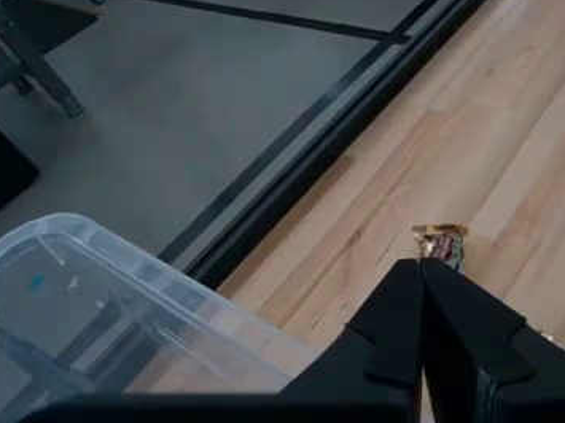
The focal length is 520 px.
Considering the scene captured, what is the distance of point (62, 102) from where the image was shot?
2563 millimetres

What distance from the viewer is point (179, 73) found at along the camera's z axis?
2516 millimetres

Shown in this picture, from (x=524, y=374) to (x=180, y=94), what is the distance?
243.2 cm

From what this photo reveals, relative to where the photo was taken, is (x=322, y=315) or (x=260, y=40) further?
(x=260, y=40)

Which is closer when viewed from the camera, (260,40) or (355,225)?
(355,225)

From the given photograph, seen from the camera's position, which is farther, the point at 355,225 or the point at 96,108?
the point at 96,108

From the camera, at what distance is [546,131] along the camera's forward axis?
0.364 metres

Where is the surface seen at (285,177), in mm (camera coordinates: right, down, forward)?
(4, -28, 419)

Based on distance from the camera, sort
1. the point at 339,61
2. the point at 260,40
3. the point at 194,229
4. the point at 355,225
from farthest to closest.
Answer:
the point at 260,40 > the point at 339,61 > the point at 194,229 > the point at 355,225

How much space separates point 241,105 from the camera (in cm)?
215.0

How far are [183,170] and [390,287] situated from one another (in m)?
1.946

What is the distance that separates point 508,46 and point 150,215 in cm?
159.3

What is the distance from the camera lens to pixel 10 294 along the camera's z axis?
0.253 m

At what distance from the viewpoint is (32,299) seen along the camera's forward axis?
10.28 inches

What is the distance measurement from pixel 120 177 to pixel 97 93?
764 mm

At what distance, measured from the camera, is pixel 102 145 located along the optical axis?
2.321 metres

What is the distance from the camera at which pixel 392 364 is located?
0.063 meters

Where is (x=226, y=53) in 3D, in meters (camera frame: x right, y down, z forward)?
(-0.257, -0.757, 2.506)

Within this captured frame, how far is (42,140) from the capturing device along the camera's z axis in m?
2.521

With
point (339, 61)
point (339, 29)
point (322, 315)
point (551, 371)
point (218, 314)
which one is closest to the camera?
point (551, 371)

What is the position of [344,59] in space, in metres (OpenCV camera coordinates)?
(0.260, -0.632, 2.111)

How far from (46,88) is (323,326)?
8.275 ft

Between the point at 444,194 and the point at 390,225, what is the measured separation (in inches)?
1.80
